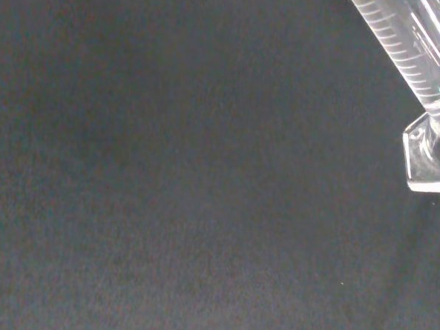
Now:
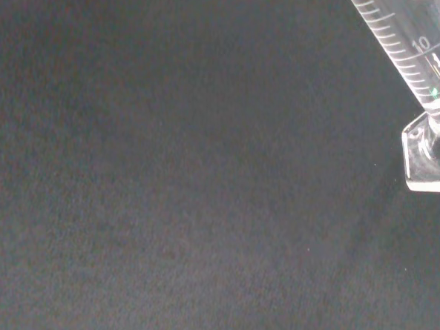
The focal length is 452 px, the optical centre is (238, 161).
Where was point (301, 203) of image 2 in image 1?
[330, 231]
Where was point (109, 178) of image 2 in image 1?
[125, 209]
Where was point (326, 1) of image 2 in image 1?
[339, 21]
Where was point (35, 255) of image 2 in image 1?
[50, 294]
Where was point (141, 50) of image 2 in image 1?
[155, 79]
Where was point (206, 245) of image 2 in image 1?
[229, 280]
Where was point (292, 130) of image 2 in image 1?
[314, 152]
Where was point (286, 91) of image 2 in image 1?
[305, 113]
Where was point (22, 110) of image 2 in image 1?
[39, 143]
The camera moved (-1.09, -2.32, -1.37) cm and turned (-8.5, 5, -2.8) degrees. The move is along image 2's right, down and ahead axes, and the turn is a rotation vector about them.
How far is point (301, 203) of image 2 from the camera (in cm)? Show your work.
In image 1: (330, 231)
Lens distortion: small
Corrected for the turn = (330, 231) rotated by (8.5, -5, 2.8) degrees = (287, 166)
Shift in y = 166 - 203 = -37 px
Pixels from centre = 166 - 161 = 5 px
Depth = (focal length · move down - pixels from centre · move ahead) / shift = (452 · (-2.32) - 5 · (-1.37)) / (-37) = (-1048.64 - (-6.85)) / (-37) = -1041.79 / (-37) = 28.2 cm
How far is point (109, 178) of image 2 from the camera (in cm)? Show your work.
In image 1: (125, 209)
Lens distortion: small
Corrected for the turn = (125, 209) rotated by (8.5, -5, 2.8) degrees = (82, 135)
Shift in y = 135 - 178 = -43 px
Pixels from centre = 135 - 161 = -26 px
Depth = (focal length · move down - pixels from centre · move ahead) / shift = (452 · (-2.32) - (-26) · (-1.37)) / (-43) = (-1048.64 - 35.62) / (-43) = -1084.26 / (-43) = 25.2 cm
